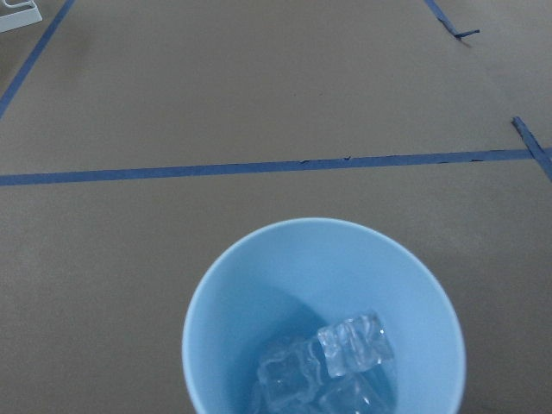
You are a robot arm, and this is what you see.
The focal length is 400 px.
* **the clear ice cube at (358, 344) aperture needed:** 1 inch
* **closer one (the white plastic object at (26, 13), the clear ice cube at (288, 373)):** the clear ice cube
